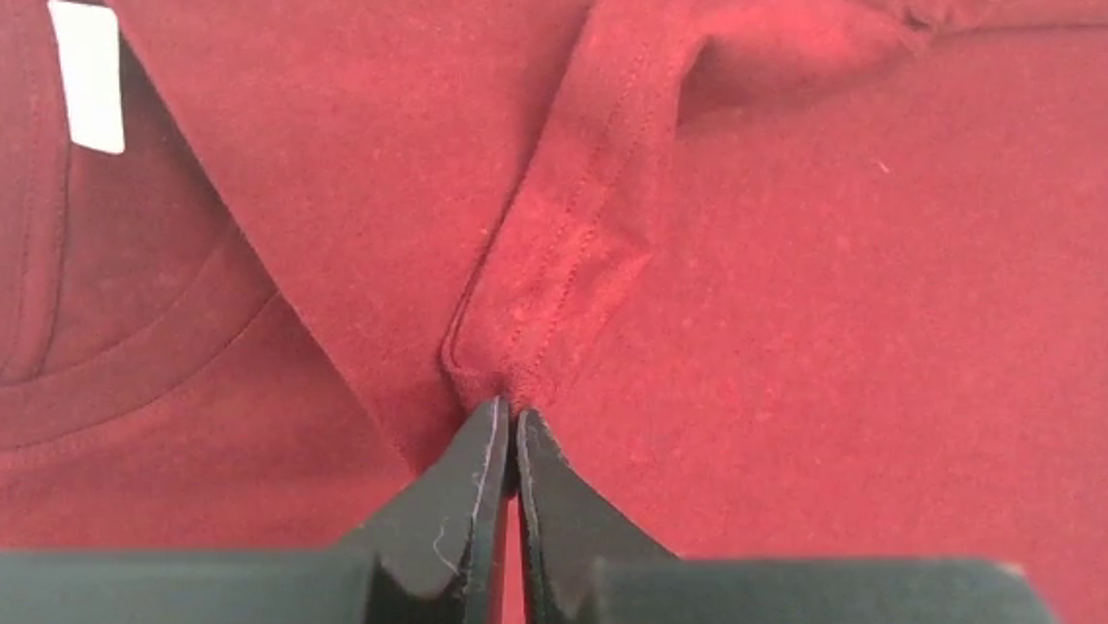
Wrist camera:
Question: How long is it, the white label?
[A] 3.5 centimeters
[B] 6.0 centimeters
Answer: A

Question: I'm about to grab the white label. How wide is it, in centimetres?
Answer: 1.4 centimeters.

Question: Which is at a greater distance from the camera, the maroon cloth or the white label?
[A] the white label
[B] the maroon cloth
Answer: B

